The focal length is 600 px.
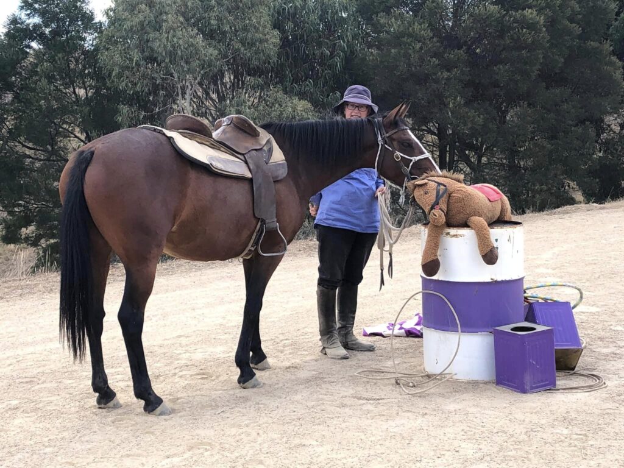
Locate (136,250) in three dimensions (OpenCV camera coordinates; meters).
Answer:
(-1.00, 0.10, 3.40)

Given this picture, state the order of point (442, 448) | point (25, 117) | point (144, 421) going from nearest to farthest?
1. point (442, 448)
2. point (144, 421)
3. point (25, 117)

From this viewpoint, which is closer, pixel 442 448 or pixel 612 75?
pixel 442 448

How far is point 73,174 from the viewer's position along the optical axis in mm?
3422

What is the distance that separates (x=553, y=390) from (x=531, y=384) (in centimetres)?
16

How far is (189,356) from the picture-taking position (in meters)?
4.86

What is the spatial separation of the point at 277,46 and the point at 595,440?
12.4 m

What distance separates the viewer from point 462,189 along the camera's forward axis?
3863 mm

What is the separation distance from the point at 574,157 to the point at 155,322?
1253 cm

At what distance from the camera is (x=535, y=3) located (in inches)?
573

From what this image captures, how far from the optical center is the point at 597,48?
600 inches

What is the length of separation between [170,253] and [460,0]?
1341cm

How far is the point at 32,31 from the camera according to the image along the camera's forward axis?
532 inches

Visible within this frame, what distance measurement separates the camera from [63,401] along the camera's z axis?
12.7 feet

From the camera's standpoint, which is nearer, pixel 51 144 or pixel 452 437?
pixel 452 437

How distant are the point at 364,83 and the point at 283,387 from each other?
1215 cm

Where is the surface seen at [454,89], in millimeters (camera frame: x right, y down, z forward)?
(3342, -3371, 14023)

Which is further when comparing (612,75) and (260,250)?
(612,75)

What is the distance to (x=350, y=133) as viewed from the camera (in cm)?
441

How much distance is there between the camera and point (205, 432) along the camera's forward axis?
322cm

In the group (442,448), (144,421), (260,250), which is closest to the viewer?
(442,448)

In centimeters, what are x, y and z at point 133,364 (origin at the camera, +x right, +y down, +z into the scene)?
(-106, 78, 357)

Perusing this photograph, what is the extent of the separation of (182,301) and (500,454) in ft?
16.1
